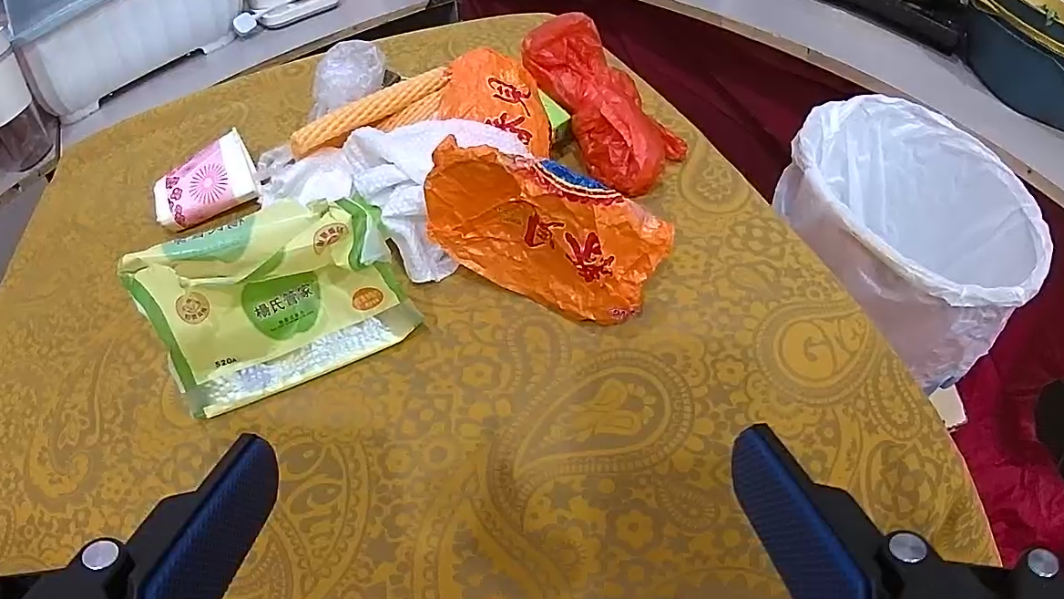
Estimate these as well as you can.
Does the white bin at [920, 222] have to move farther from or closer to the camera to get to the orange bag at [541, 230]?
Closer.

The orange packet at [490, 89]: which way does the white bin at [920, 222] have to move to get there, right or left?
Left.

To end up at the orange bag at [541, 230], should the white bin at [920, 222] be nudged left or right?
Left.

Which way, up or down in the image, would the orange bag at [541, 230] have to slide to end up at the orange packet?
Up.

